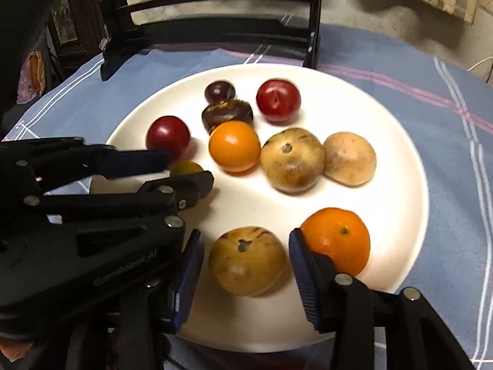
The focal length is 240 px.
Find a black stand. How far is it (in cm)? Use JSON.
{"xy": [129, 39], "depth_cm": 34.8}
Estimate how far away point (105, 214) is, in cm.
7.2
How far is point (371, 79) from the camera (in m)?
0.252
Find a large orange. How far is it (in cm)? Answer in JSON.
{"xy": [337, 233], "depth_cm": 11.1}
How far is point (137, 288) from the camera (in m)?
0.063
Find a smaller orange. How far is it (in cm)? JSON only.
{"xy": [234, 141], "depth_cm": 16.2}
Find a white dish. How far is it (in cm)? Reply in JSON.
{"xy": [392, 204], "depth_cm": 14.7}
